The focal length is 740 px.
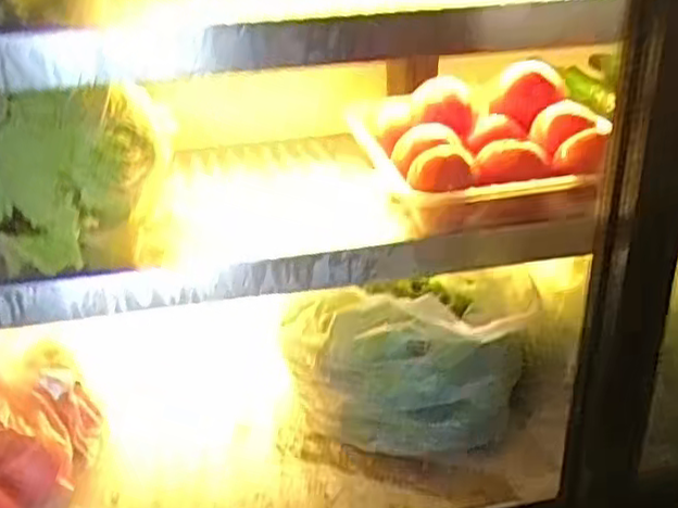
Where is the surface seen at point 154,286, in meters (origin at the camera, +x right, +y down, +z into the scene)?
(-0.152, 0.026, 0.608)

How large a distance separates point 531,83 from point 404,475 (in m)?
0.390

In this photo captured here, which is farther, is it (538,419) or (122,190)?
(538,419)

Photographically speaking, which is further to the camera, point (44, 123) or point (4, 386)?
point (4, 386)

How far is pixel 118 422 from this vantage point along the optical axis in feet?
2.901

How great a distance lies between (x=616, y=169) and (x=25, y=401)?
521 mm

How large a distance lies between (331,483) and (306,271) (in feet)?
0.608

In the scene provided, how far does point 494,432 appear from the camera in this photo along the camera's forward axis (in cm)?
66.0

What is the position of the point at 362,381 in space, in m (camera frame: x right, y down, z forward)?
(0.021, 0.115, 0.670)

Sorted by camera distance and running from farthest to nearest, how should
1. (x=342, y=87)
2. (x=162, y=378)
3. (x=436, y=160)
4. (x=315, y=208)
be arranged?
(x=315, y=208)
(x=162, y=378)
(x=342, y=87)
(x=436, y=160)

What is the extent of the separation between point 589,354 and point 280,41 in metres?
0.324

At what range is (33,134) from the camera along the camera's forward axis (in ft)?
1.773

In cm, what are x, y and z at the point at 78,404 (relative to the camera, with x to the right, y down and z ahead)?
(-23.7, 13.7, 66.8)

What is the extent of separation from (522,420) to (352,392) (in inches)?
5.90

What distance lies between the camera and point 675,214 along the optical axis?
48.6cm

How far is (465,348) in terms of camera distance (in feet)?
2.112

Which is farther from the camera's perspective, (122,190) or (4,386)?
(4,386)

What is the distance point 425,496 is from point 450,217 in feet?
0.782

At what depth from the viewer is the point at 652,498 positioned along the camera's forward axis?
60.4 centimetres

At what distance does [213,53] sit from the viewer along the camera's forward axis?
60.3 centimetres

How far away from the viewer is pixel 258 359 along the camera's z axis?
846mm

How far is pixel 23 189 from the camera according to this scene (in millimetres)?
553

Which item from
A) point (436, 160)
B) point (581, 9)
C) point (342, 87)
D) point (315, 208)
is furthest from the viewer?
point (315, 208)
